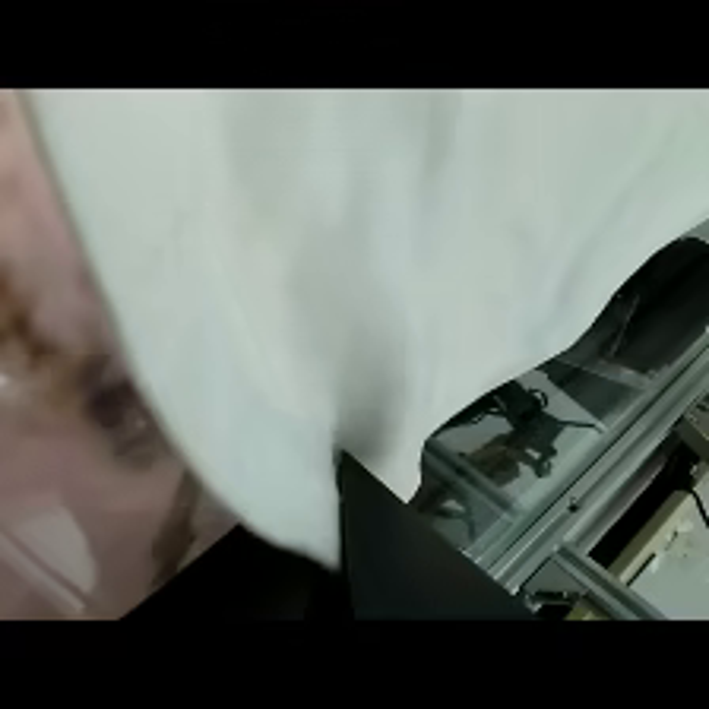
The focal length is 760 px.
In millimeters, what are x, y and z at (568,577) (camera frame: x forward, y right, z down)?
(461, 144, 128)

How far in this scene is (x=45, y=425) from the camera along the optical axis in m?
0.165

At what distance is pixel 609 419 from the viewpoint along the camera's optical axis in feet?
1.627

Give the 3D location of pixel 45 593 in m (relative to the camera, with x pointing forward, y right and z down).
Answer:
(0.199, -0.075, 0.059)

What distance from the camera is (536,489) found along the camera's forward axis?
467mm

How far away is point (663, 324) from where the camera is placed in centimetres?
48.4

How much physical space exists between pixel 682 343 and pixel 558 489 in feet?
0.413

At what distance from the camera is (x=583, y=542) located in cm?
49.6

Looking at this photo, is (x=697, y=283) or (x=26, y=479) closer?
(x=26, y=479)

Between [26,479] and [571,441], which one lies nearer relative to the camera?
[26,479]

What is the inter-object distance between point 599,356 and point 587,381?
0.055 feet

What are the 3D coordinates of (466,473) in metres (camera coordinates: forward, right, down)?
(0.412, 0.074, 0.058)

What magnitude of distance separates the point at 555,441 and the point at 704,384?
0.201 m

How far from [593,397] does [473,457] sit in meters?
0.110

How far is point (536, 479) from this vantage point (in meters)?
0.464

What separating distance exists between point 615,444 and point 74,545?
41.6 cm

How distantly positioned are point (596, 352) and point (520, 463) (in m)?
0.079

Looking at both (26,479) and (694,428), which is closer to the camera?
(26,479)

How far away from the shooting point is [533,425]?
43.4 cm

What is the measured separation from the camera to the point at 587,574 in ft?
1.515

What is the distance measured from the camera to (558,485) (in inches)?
19.02
